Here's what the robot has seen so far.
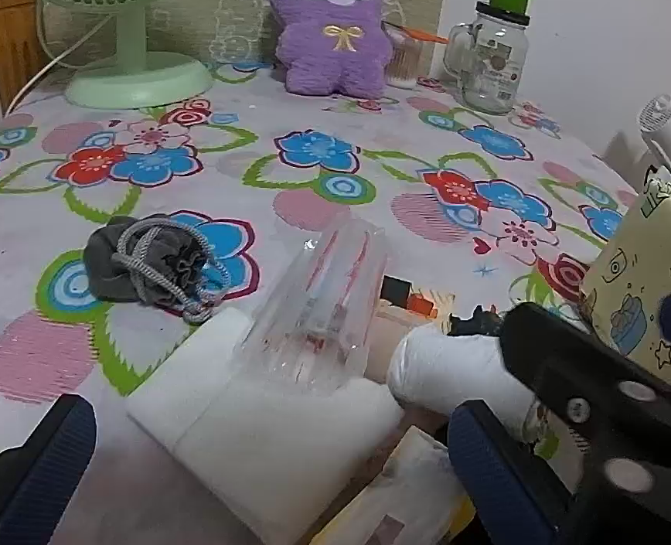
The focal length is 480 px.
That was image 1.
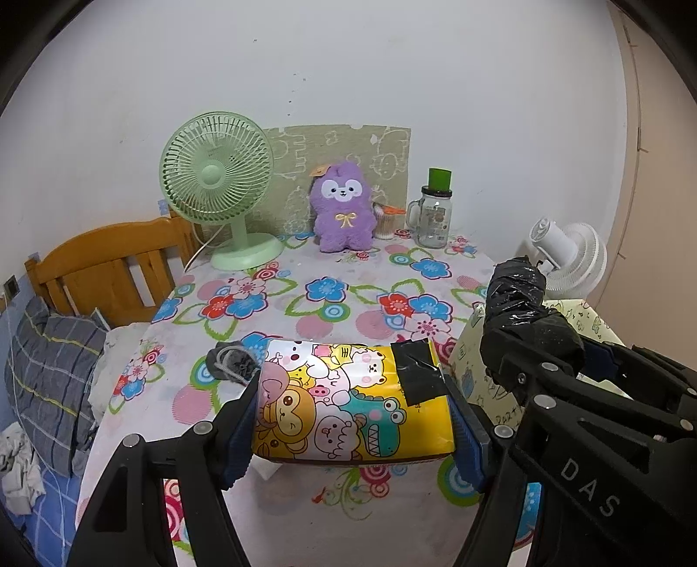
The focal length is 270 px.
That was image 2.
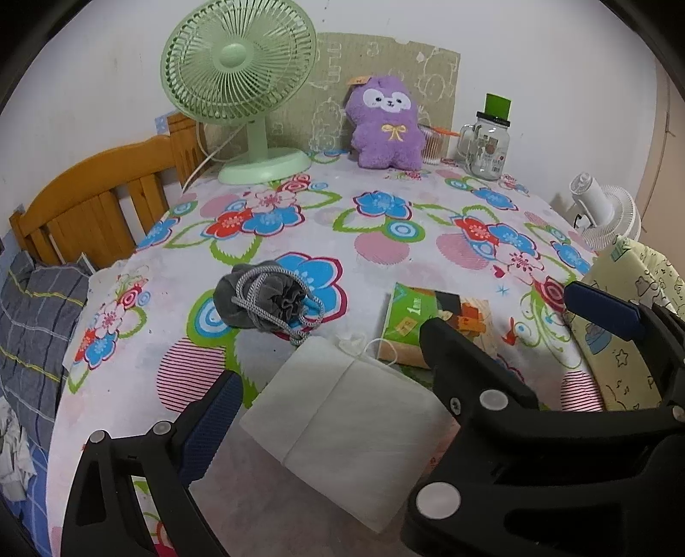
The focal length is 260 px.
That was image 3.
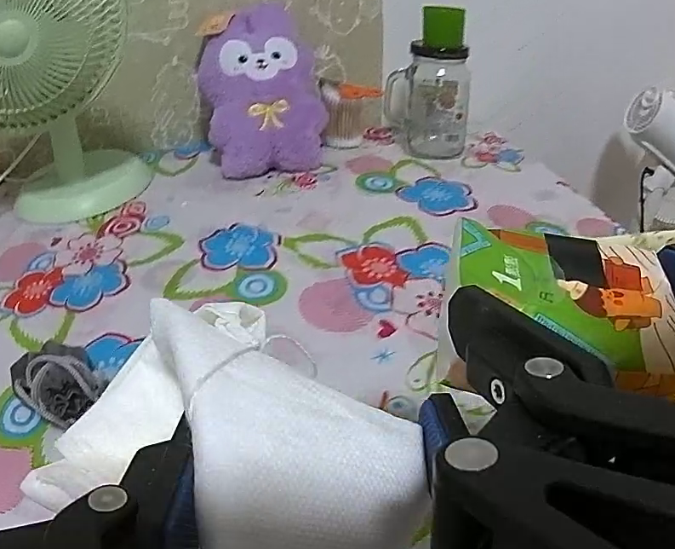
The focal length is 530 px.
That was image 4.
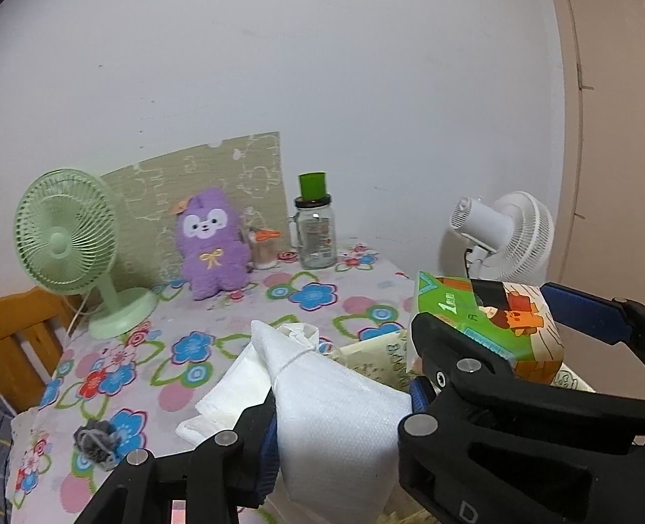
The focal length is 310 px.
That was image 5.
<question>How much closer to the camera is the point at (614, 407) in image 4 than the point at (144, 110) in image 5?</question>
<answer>446 mm</answer>
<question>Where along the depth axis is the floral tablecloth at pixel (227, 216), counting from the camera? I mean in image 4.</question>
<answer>approx. 512 mm</answer>
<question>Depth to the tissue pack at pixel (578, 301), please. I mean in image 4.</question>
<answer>approx. 135 mm</answer>
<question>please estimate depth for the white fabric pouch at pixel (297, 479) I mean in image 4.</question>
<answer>approx. 89 mm</answer>
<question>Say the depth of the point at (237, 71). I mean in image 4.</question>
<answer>approx. 560 mm</answer>
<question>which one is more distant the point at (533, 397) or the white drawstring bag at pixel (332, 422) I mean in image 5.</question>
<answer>the white drawstring bag at pixel (332, 422)</answer>
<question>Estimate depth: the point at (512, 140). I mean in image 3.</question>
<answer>approx. 498 mm</answer>
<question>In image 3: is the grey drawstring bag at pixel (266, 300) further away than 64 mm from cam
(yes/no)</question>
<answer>yes</answer>
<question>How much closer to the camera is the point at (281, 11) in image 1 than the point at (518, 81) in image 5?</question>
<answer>238 mm</answer>
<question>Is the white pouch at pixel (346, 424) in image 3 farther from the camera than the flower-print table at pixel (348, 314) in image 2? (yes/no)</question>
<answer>no</answer>
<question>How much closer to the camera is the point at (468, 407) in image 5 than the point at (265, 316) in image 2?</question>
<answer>334 mm</answer>
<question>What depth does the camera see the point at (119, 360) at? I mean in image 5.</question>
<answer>approx. 407 mm</answer>
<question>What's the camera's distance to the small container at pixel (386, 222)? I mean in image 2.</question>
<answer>approx. 619 mm</answer>
